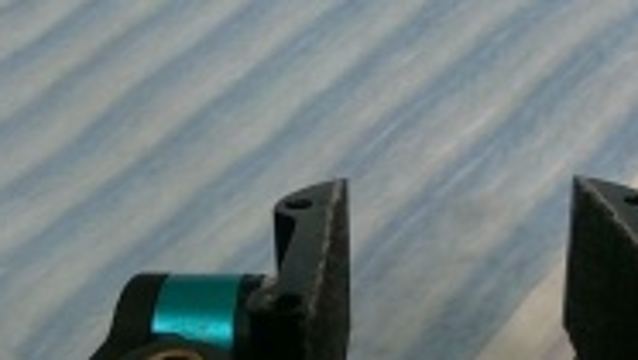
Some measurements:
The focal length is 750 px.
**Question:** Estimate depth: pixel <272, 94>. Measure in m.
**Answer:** That's 0.180 m.

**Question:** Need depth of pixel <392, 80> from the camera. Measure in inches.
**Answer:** It's roughly 6.9 in from the lens.

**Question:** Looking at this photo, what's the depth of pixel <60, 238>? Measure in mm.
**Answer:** The depth is 165 mm.

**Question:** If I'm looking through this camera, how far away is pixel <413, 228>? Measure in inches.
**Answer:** 5.9 in or so.

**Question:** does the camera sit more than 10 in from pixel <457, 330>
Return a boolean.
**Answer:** false

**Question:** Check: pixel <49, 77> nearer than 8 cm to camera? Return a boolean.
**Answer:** false

